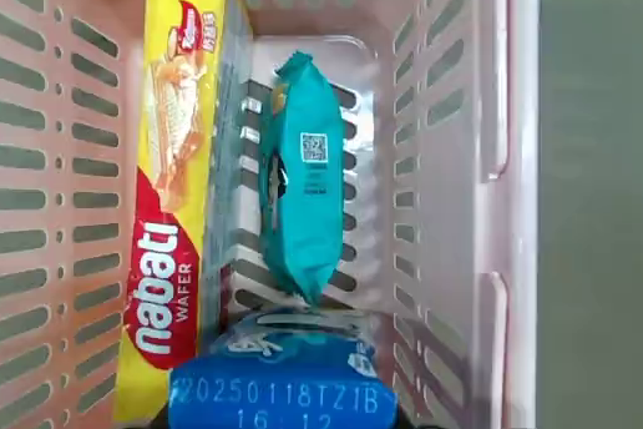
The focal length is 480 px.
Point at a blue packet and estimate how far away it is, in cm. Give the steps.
Position in the image: (283, 413)
Endpoints: (170, 410), (396, 410)
Size in pixels = 396 - 170 = 226 px
Physical size: about 5.5 cm
Depth = focal length * physical size / size in pixels = 480 * 5.5 / 226 = 11.7 cm
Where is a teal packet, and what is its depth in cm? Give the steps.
Position in the image: (300, 120)
Endpoints: (301, 53), (301, 293)
Size in pixels = 293 - 53 = 240 px
Physical size: about 11.9 cm
Depth = focal length * physical size / size in pixels = 480 * 11.9 / 240 = 23.8 cm
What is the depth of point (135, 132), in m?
0.28
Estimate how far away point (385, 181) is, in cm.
28.0
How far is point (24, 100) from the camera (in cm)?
19.4
